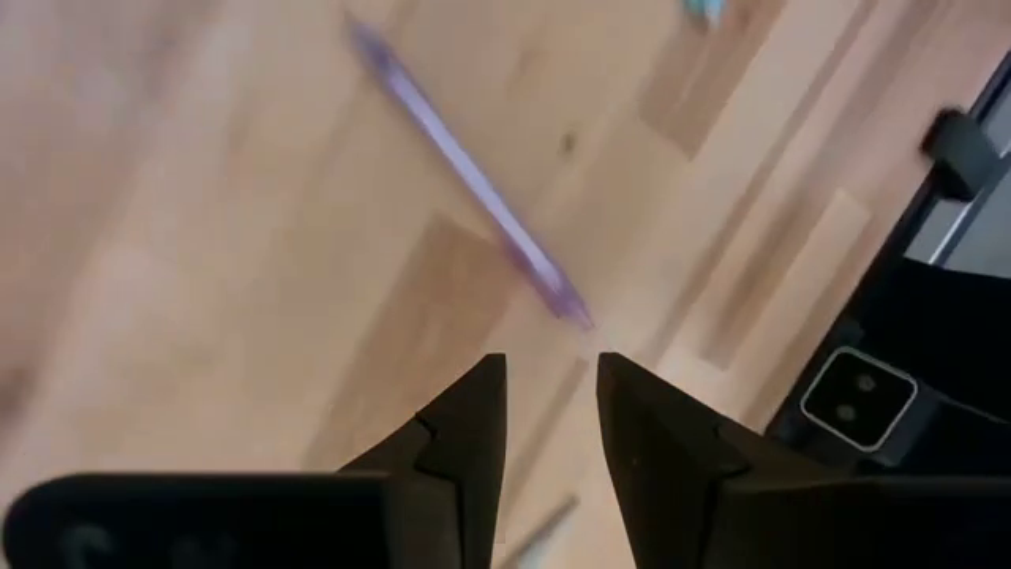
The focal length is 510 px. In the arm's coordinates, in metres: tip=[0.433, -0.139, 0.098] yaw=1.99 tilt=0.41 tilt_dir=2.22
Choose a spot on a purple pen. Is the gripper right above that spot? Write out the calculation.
Purple pen: pixel (553, 283)
Spot straight below the gripper: (434, 276)
Error right in the picture ~ 0.050 m
Error up in the picture ~ -0.007 m
Picture right, in the arm's axes = (cos(yaw), sin(yaw)) = (cos(1.99), sin(1.99)) = (-0.407, 0.913)
Picture up, in the arm's axes = (-sin(yaw), cos(yaw)) = (-0.913, -0.407)
Move = error right * picture right + error up * picture up = 0.050 * (-0.407, 0.913) + (-0.007) * (-0.913, -0.407) = (-0.014, 0.048) m
Goal = tip + move = (0.433, -0.139) + (-0.014, 0.048) = (0.419, -0.091) m
Length of the move = sqrt((-0.014)**2 + 0.048**2) = 0.050 m
Lined up (within 0.02 m)? 0.050 >= 0.02, so no
